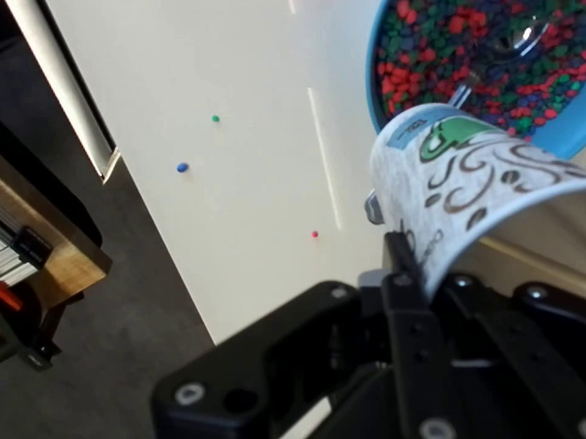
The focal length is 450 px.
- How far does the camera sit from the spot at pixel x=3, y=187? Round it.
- 18 inches
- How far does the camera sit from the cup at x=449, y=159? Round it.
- 6 inches
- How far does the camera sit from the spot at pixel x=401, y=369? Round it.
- 3 inches
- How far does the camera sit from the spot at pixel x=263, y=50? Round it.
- 12 inches
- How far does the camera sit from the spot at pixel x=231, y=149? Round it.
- 13 inches
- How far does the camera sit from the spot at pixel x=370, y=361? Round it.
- 5 inches
